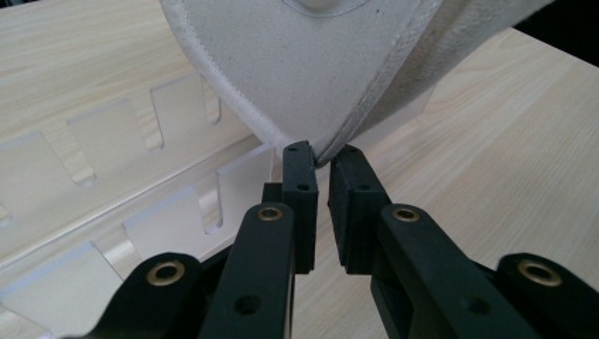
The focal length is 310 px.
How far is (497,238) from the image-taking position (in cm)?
19.5

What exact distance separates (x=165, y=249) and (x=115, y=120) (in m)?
0.080

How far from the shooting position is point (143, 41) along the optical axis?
291 millimetres

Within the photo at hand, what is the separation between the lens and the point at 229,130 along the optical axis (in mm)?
217

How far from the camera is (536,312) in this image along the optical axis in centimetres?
5.2

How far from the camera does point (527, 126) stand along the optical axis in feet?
0.859

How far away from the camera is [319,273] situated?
0.571 ft

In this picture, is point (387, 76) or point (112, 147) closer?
point (387, 76)

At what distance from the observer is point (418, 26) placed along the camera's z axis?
0.074m

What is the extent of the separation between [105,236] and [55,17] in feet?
0.864

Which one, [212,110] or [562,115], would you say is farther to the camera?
[562,115]

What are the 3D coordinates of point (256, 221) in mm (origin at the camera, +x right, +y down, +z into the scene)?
(-10, 12, 72)

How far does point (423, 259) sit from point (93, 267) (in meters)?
0.114

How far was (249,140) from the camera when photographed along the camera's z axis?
8.91 inches

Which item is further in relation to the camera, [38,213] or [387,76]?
[38,213]

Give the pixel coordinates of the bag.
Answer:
[311, 69]

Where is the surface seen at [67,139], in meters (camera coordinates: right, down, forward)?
(-0.138, -0.018, 0.180)

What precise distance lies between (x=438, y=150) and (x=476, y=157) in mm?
30
